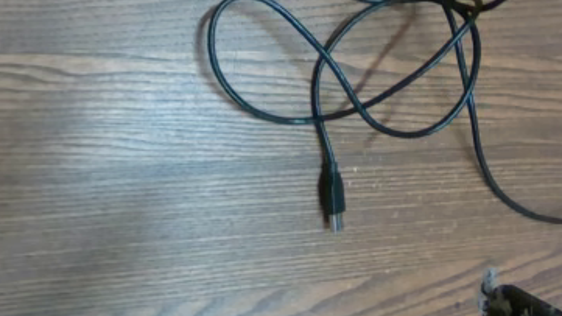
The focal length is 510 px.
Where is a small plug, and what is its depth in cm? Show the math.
Location: (329, 186)
Endpoints: (328, 162), (335, 230)
Apparent span = sqrt((335 - 328)**2 + (230 - 162)**2) = 68 px
True span ~ 4.9 cm
Distance from the camera = focal length * true span / apparent span = 510 * 4.9 / 68 = 36.8 cm
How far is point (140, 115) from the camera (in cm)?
32.5
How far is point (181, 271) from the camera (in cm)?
32.9
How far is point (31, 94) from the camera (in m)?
0.31
